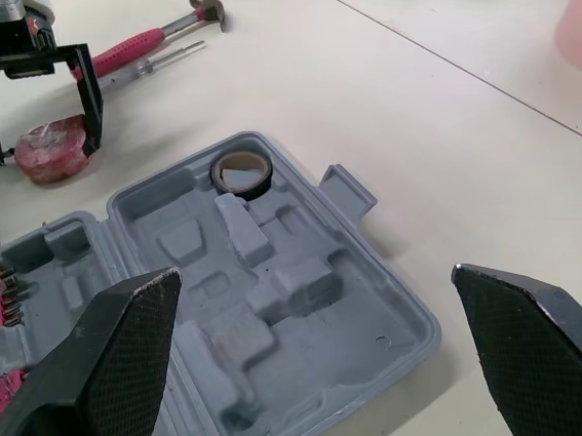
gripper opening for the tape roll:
43 mm.
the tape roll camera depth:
288 mm.
